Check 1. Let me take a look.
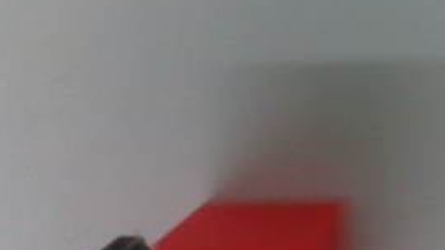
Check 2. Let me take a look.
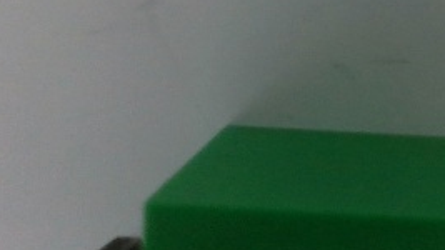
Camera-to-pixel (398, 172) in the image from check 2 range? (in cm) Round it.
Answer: 11 cm
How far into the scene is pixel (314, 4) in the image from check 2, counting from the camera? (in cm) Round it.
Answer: 13 cm
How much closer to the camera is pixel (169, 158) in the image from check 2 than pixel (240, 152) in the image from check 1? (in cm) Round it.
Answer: 12 cm
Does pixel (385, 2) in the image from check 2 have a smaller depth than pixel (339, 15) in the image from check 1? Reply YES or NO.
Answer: YES
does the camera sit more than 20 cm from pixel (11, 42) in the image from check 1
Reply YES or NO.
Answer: YES
